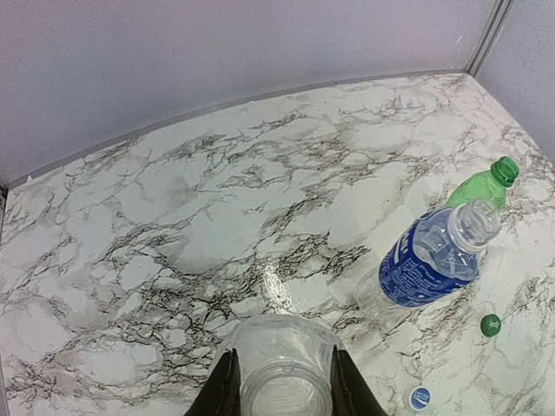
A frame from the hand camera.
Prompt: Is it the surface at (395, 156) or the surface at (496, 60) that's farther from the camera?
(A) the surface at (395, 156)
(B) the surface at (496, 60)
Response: B

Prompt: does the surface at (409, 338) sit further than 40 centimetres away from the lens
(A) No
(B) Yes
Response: A

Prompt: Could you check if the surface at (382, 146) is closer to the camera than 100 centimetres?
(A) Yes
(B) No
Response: A

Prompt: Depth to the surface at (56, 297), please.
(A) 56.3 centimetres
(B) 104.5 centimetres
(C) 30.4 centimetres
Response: C

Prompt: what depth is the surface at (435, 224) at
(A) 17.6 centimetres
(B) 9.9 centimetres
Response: A

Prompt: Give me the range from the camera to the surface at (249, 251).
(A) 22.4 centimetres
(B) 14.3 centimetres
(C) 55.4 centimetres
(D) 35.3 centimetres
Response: D

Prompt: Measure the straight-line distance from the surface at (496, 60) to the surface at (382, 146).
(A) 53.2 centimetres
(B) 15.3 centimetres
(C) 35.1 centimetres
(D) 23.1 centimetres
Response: A

